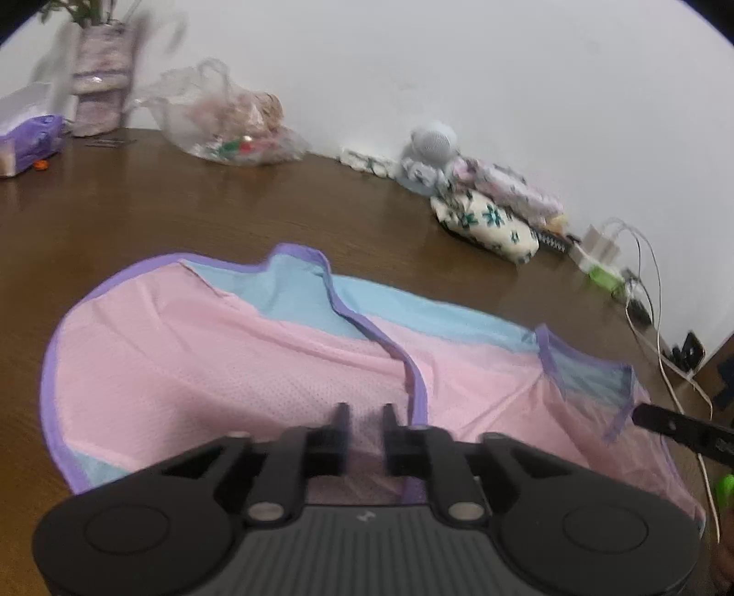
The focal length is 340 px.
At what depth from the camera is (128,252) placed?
0.225 metres

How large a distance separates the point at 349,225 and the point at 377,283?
108 mm

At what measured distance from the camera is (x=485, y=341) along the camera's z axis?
270mm

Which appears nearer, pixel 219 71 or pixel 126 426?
pixel 126 426

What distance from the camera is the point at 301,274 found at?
10.31 inches

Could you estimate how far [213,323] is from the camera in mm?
200

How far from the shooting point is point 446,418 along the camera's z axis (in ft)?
0.655

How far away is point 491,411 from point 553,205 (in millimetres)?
332

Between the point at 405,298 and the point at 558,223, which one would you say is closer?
the point at 405,298

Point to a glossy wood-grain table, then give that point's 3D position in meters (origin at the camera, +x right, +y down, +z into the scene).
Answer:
(230, 211), at (-0.142, -0.123, 0.316)

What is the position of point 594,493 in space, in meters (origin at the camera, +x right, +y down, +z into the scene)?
(0.050, 0.036, 0.057)

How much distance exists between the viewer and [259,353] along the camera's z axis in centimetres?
19.5

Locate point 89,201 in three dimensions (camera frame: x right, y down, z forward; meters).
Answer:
(-0.306, -0.142, 0.260)

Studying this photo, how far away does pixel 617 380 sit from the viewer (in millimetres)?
306

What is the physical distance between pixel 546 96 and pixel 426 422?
0.651 meters

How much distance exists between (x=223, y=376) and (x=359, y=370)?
0.081 metres

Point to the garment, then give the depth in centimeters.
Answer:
(207, 358), 18.0 centimeters

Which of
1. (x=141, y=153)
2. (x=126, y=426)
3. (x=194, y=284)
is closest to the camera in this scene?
(x=126, y=426)

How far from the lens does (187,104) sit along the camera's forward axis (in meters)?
0.352
